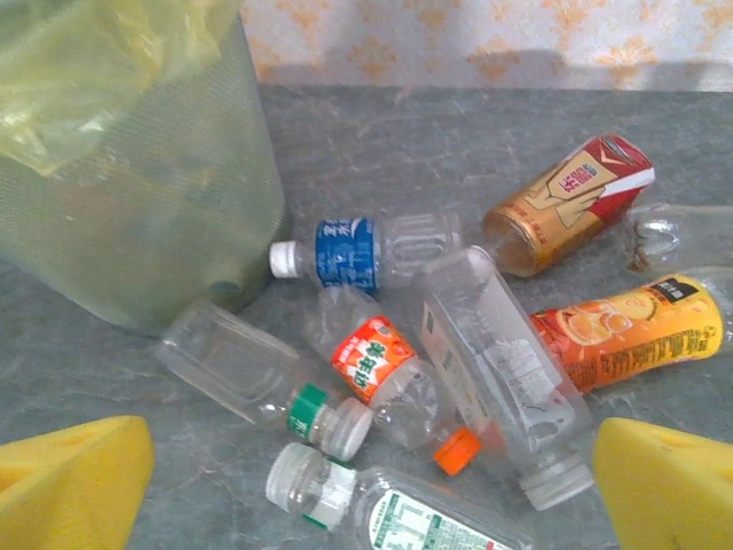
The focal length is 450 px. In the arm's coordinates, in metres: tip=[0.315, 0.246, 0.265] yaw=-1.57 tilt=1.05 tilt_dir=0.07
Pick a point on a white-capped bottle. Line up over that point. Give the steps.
White-capped bottle: pixel (378, 509)
Going straight down, the gripper lands at: (413, 519)
Offset right in the picture ≈ -0.020 m
Offset up in the picture ≈ 0.005 m
Picture right, in the arm's axes = (cos(yaw), sin(yaw)) = (cos(-1.57), sin(-1.57)) = (0.001, -1.000)
Picture up, in the arm's axes = (-sin(yaw), cos(yaw)) = (1.000, 0.001)
Move = offset right × picture right + offset up × picture up = -0.020 × (0.001, -1.000) + 0.005 × (1.000, 0.001) = (0.005, 0.020) m
Target = tip + move = (0.315, 0.246) + (0.005, 0.020) = (0.320, 0.266) m
Length of the move = √(0.005² + 0.020²) = 0.021 m
Lined up before moving (within 0.02 m)? 0.021 ≥ 0.02, so no
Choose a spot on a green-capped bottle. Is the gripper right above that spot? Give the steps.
Green-capped bottle: pixel (246, 367)
Going straight down, the gripper lands at: (413, 519)
Offset right in the picture ≈ -0.112 m
Offset up in the picture ≈ 0.096 m
Picture right, in the arm's axes = (cos(yaw), sin(yaw)) = (cos(-1.57), sin(-1.57)) = (0.001, -1.000)
Picture up, in the arm's axes = (-sin(yaw), cos(yaw)) = (1.000, 0.001)
Move = offset right × picture right + offset up × picture up = -0.112 × (0.001, -1.000) + 0.096 × (1.000, 0.001) = (0.096, 0.112) m
Target = tip + move = (0.315, 0.246) + (0.096, 0.112) = (0.411, 0.358) m
Length of the move = √(0.096² + 0.112²) = 0.148 m
Lined up (within 0.02 m)? 0.148 ≥ 0.02, so no
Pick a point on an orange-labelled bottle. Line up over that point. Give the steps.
Orange-labelled bottle: pixel (372, 358)
Going straight down, the gripper lands at: (413, 519)
Offset right in the picture ≈ -0.022 m
Offset up in the picture ≈ 0.098 m
Picture right, in the arm's axes = (cos(yaw), sin(yaw)) = (cos(-1.57), sin(-1.57)) = (0.001, -1.000)
Picture up, in the arm's axes = (-sin(yaw), cos(yaw)) = (1.000, 0.001)
Move = offset right × picture right + offset up × picture up = -0.022 × (0.001, -1.000) + 0.098 × (1.000, 0.001) = (0.098, 0.022) m
Target = tip + move = (0.315, 0.246) + (0.098, 0.022) = (0.413, 0.268) m
Length of the move = √(0.098² + 0.022²) = 0.100 m
Lined up before moving (within 0.02 m)? 0.100 ≥ 0.02, so no
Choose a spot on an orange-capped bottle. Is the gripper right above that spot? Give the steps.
Orange-capped bottle: pixel (409, 397)
Going straight down, the gripper lands at: (413, 519)
Offset right in the picture ≈ 0.001 m
Offset up in the picture ≈ 0.072 m
Picture right, in the arm's axes = (cos(yaw), sin(yaw)) = (cos(-1.57), sin(-1.57)) = (0.001, -1.000)
Picture up, in the arm's axes = (-sin(yaw), cos(yaw)) = (1.000, 0.001)
Move = offset right × picture right + offset up × picture up = 0.001 × (0.001, -1.000) + 0.072 × (1.000, 0.001) = (0.072, -0.001) m
Target = tip + move = (0.315, 0.246) + (0.072, -0.001) = (0.387, 0.245) m
Length of the move = √(0.072² + (-0.001)²) = 0.072 m
Lined up (within 0.02 m)? 0.072 ≥ 0.02, so no
